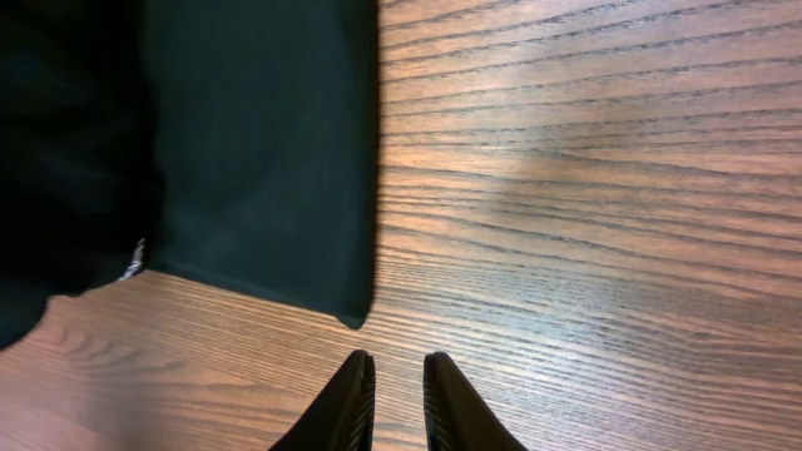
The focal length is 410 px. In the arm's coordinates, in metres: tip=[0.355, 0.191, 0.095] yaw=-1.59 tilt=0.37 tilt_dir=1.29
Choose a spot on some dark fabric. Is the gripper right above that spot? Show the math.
Dark fabric: at (263, 67)
Where the gripper would land: (477, 231)
Gap right in the picture ≈ -0.108 m
Gap up in the picture ≈ 0.072 m
Picture right, in the arm's axes = (cos(yaw), sin(yaw)) = (cos(-1.59), sin(-1.59)) = (-0.019, -1.000)
Picture up, in the arm's axes = (-sin(yaw), cos(yaw)) = (1.000, -0.019)
Move = gap right × picture right + gap up × picture up = -0.108 × (-0.019, -1.000) + 0.072 × (1.000, -0.019) = (0.074, 0.107) m
Goal = tip + move = (0.355, 0.191) + (0.074, 0.107) = (0.429, 0.298) m
Length of the move = √(0.074² + 0.107²) = 0.130 m
Lined up (within 0.02 m)? 0.130 ≥ 0.02, so no
